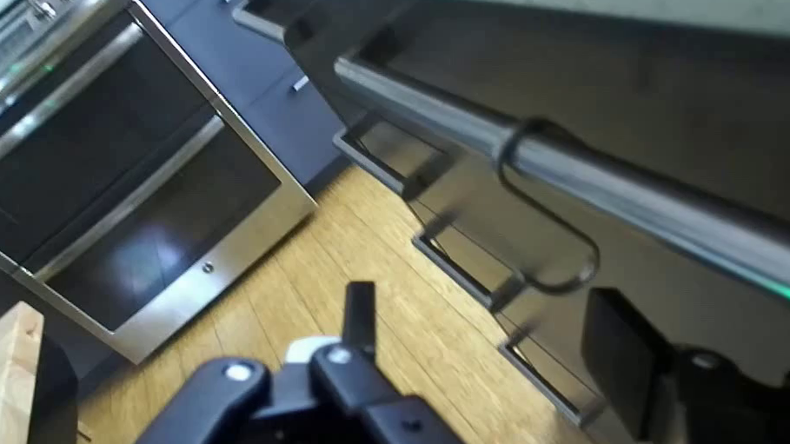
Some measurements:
object width the oven near 110,186	0.7 meters.
